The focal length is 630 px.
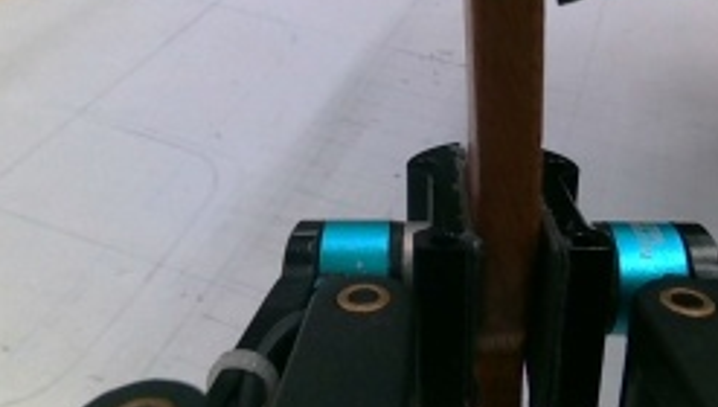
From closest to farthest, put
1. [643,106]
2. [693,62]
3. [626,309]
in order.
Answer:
[626,309], [643,106], [693,62]

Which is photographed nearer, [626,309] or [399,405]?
[399,405]

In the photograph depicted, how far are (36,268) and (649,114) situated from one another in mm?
326

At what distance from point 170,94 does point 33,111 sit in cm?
7.0

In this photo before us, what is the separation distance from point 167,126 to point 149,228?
7.3cm

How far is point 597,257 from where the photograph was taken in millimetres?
76

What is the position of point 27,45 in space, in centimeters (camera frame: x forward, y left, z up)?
(39.8, 19.9, 9.7)

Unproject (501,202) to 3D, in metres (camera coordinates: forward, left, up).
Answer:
(0.083, -0.019, 0.000)

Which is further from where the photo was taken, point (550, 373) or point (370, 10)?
point (370, 10)

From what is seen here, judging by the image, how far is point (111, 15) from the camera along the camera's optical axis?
424mm

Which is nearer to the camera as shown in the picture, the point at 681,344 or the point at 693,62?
the point at 681,344

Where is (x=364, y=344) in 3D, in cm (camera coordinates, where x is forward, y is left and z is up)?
(6.6, -0.1, -1.4)

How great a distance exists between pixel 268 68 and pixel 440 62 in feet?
0.347

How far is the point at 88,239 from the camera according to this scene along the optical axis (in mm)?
291

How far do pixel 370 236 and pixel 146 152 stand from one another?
26.9 centimetres

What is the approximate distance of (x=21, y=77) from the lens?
37.6cm

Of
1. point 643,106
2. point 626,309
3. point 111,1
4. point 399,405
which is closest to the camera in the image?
point 399,405

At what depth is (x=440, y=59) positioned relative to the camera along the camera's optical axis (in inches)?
15.50

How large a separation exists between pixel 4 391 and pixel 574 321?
0.229m

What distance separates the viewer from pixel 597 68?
1.282 ft

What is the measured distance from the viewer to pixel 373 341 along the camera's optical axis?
0.216ft

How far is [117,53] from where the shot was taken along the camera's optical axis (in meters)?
0.393

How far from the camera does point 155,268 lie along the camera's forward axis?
0.918 ft
